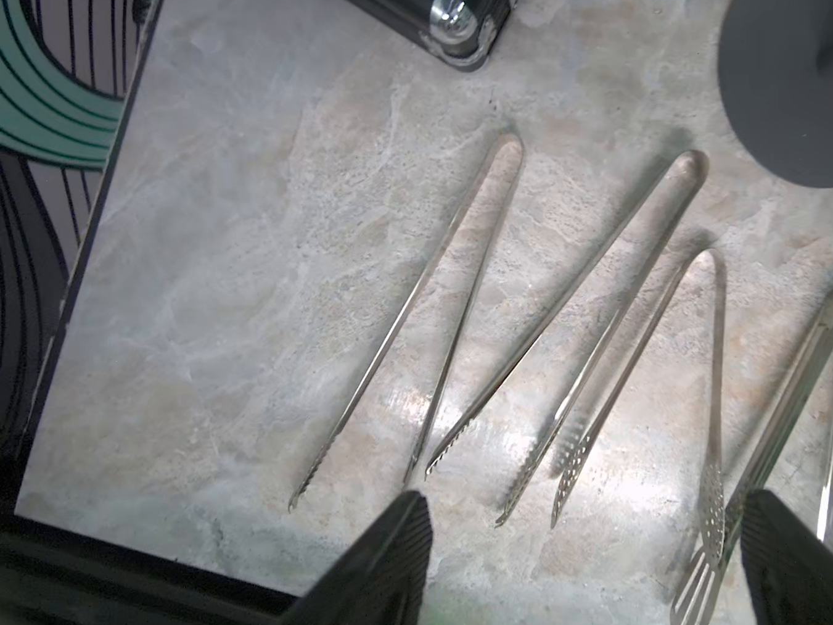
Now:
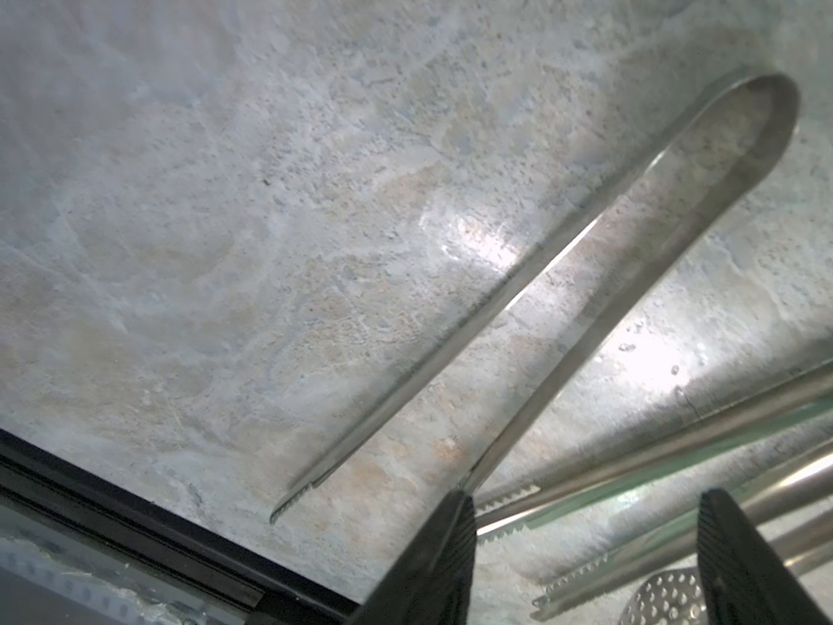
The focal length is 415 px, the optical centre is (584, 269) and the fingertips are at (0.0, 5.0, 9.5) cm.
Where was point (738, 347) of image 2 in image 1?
[555, 264]
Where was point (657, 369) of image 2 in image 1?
[521, 291]
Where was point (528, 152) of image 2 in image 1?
[429, 196]
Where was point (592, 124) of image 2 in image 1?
[455, 176]
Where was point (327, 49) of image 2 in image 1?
[332, 175]
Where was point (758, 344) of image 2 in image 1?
[563, 259]
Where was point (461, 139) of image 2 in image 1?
[398, 198]
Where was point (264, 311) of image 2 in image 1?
[291, 329]
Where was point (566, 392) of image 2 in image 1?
[476, 325]
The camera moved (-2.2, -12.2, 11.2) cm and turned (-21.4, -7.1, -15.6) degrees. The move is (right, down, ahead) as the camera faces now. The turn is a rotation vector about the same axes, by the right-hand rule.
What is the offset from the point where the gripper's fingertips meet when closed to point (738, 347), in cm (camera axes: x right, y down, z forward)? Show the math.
In image 1: (555, 264)
Lens distortion: small
Corrected for the turn = (555, 264) rotated by (21.4, 7.1, 15.6) degrees = (631, 101)
Shift in y = 101 - 347 = -246 px
Pixels from centre = 101 - 269 = -168 px
Depth = (focal length × move down - pixels from centre × move ahead) / shift = (415 × (-12.2) - (-168) × 11.2) / (-246) = (-5063 - (-1881.6)) / (-246) = -3181.4 / (-246) = 12.9 cm
Right of the camera = (x - centre x) × depth / focal length = (738 - 584) × 12.9 / 415 = 4.8 cm
Down from the camera = (y - centre y) × depth / focal length = (347 - 269) × 12.9 / 415 = 2.4 cm
Offset = (right, down, depth) - fingertips = (4.8, 2.4, 12.9) - (0.0, 5.0, 9.5) = (4.8, -2.6, 3.4) cm
Would the fingertips close on that exact spot? no
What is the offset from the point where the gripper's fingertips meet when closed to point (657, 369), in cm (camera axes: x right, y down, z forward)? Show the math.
In image 1: (521, 291)
Lens distortion: small
Corrected for the turn = (521, 291) rotated by (21.4, 7.1, 15.6) degrees = (589, 122)
Shift in y = 122 - 369 = -247 px
Pixels from centre = 122 - 269 = -147 px
Depth = (focal length × move down - pixels from centre × move ahead) / shift = (415 × (-12.2) - (-147) × 11.2) / (-247) = (-5063 - (-1646.4)) / (-247) = -3416.6 / (-247) = 13.8 cm
Right of the camera ≈ 2.4 cm
Down from the camera ≈ 3.1 cm
Offset = (right, down, depth) - fingertips = (2.4, 3.1, 13.8) - (0.0, 5.0, 9.5) = (2.4, -1.9, 4.3) cm
Would the fingertips close on that exact spot? no
